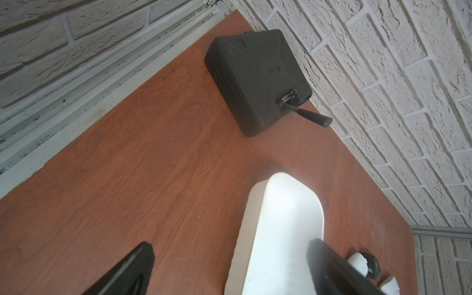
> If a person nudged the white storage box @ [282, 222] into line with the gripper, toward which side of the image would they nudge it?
left
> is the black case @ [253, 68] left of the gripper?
nope
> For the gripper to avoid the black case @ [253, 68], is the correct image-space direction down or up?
down
